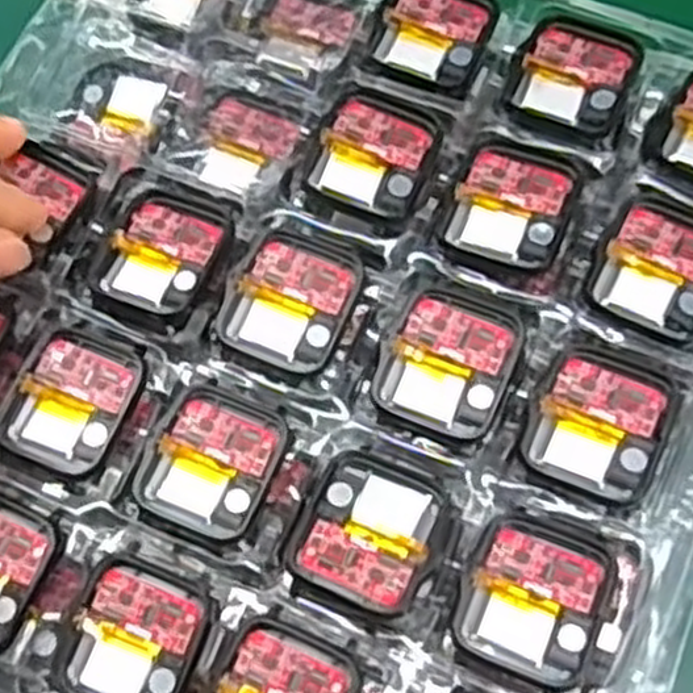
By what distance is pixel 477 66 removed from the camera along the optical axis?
1.131 ft

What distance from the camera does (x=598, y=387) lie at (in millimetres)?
294

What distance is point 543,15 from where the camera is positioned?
0.348 metres

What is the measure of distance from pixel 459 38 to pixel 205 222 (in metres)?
0.108

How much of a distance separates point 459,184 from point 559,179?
0.031 meters

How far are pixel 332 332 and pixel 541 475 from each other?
7.5cm

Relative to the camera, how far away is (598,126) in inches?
13.01

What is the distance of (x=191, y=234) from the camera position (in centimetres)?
32.0

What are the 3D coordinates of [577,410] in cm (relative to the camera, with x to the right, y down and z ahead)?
(6.7, 1.9, 29.2)

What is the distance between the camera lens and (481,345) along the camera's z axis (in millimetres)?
299

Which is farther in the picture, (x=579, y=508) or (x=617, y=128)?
(x=617, y=128)

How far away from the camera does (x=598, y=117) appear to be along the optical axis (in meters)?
0.331

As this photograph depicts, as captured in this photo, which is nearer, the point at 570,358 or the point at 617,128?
the point at 570,358

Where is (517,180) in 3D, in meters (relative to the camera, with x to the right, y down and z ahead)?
(0.053, -0.051, 0.319)

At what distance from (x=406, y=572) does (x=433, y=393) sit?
0.054 metres

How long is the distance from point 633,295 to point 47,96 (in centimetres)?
20.9

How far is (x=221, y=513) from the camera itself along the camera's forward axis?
285 mm

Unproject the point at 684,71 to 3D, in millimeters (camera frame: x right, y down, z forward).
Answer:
(109, -89, 338)

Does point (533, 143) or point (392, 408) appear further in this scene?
point (533, 143)

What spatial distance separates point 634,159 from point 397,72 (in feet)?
0.273

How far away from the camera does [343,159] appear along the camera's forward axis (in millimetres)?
324

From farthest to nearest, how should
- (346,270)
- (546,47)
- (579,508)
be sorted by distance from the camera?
(546,47) > (346,270) > (579,508)

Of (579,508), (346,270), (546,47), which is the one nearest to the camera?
(579,508)
